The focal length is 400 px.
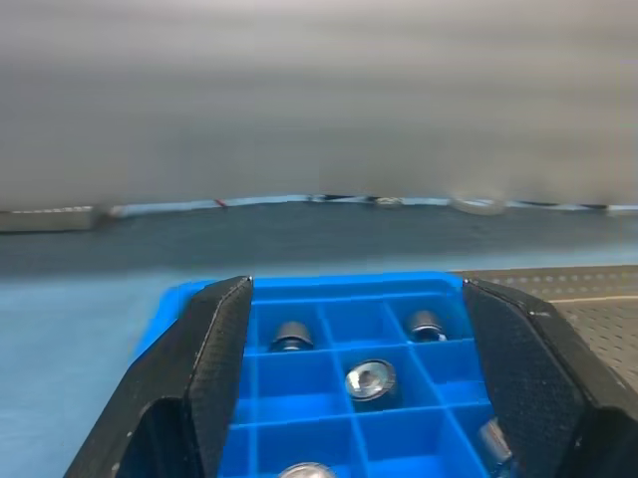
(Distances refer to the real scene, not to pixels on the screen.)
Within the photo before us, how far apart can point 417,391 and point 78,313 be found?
30.1cm

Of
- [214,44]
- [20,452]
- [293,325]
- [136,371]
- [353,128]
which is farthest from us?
[353,128]

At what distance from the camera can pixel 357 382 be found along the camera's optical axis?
0.249 metres

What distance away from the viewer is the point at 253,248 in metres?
0.501

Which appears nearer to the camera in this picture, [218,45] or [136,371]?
[136,371]

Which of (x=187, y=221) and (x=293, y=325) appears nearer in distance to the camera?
(x=293, y=325)

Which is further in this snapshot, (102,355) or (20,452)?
(102,355)

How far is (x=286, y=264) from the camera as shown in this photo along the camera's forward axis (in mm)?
462

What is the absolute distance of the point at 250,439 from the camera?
0.189 metres

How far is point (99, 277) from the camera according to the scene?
41.8cm

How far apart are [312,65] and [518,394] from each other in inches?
22.93

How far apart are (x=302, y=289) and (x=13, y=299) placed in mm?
286

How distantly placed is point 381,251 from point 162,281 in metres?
0.263

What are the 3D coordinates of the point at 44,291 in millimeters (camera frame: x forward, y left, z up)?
(387, 275, -47)

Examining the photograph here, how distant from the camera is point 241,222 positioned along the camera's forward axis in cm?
59.2

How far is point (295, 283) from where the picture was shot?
315 millimetres

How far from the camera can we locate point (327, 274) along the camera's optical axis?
0.440 meters

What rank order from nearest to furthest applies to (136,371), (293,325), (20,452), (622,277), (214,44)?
(136,371) < (20,452) < (293,325) < (622,277) < (214,44)

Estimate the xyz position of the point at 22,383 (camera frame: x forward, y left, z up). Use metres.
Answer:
(0.268, 0.205, -0.097)

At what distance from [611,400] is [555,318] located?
0.063ft

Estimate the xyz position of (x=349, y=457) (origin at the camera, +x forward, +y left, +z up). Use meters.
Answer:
(0.203, -0.015, -0.111)

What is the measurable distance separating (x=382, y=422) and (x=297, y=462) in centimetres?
4.9

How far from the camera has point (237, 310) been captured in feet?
0.292
